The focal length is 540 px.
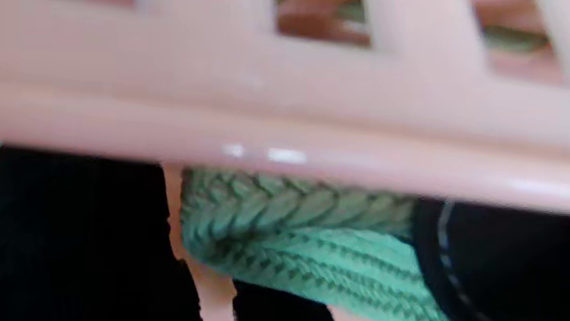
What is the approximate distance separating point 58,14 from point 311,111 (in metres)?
0.024

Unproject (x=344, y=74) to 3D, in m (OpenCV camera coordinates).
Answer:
(0.005, -0.008, 0.054)

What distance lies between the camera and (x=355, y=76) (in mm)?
55

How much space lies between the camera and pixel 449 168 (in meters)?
0.053

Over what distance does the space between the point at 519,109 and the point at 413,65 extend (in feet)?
0.040

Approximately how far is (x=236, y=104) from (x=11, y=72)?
0.062 ft

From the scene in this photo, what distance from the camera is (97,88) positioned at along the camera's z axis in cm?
4.3

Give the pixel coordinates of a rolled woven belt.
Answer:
(308,244)

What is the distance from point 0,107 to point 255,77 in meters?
0.022

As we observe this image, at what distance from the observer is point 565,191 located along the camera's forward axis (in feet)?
0.189

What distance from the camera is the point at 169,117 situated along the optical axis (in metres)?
0.043

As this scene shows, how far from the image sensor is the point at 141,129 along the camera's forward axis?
1.65 inches

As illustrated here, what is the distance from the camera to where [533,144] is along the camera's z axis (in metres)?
0.060

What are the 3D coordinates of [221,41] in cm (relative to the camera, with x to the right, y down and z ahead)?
(-0.6, -1.1, 5.0)

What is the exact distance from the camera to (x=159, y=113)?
0.139ft
